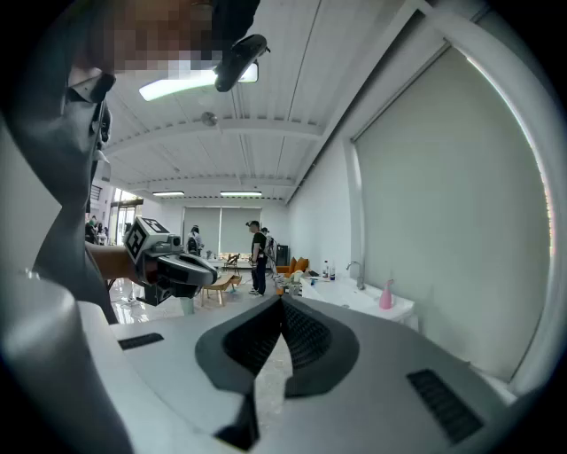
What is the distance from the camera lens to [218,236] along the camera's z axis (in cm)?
456.2

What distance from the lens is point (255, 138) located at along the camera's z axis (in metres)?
1.973

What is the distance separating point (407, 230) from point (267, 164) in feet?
9.179

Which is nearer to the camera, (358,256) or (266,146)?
(358,256)

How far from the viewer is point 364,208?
4.643 ft

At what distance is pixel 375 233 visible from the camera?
4.066ft

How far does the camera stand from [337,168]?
5.535 ft

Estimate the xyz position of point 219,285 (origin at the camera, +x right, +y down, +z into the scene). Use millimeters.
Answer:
(-1063, 951, 2005)

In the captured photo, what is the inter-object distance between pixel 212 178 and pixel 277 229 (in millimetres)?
2717

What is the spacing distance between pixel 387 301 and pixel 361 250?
76.8 centimetres

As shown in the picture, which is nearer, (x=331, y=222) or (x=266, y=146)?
(x=331, y=222)

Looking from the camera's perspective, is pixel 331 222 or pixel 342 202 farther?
pixel 331 222

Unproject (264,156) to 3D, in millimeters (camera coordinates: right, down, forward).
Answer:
(-381, -1450, 2515)

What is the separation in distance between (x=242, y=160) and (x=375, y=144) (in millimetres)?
2419

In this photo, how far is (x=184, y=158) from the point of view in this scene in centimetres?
226.6

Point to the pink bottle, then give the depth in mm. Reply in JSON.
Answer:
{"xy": [385, 294], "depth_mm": 715}

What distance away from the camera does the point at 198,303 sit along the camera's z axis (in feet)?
6.640

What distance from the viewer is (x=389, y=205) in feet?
3.477

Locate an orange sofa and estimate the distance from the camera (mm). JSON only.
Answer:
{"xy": [296, 264], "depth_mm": 2901}
